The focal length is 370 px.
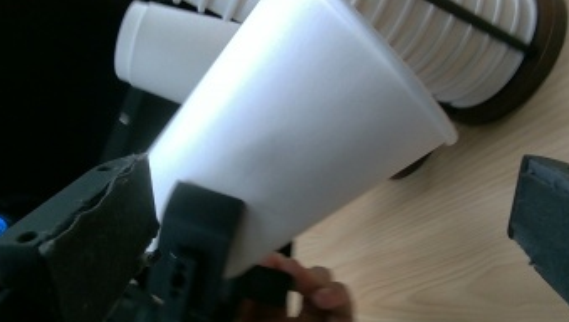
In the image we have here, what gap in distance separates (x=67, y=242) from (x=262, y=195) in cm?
6.7

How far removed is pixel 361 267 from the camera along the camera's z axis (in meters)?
0.35

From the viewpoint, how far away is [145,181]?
3.21 inches

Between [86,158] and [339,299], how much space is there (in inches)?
42.78

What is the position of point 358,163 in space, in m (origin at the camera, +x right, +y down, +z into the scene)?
(0.024, 0.001, 0.116)

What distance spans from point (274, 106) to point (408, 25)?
124mm

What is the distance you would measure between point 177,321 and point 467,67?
0.20 metres

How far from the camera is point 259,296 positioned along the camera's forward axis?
0.19m

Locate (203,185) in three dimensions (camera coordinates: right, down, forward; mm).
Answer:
(-27, 8, 123)

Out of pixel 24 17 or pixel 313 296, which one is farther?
pixel 24 17

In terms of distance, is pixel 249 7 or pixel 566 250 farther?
pixel 249 7

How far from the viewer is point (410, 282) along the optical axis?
0.28 m

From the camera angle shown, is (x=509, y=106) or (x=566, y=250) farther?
(x=509, y=106)

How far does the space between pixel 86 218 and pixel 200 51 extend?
8.43 inches

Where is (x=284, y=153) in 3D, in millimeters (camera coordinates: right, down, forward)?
(0, -2, 113)

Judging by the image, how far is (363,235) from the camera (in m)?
0.37

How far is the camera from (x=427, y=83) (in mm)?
225

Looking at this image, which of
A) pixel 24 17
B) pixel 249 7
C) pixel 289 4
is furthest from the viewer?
pixel 24 17

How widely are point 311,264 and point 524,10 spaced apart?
0.36m

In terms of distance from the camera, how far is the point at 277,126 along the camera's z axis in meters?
0.11

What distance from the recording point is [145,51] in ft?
0.83

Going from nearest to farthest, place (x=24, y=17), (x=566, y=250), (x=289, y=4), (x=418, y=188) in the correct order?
(x=566, y=250), (x=289, y=4), (x=418, y=188), (x=24, y=17)

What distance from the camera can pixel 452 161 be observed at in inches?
10.54
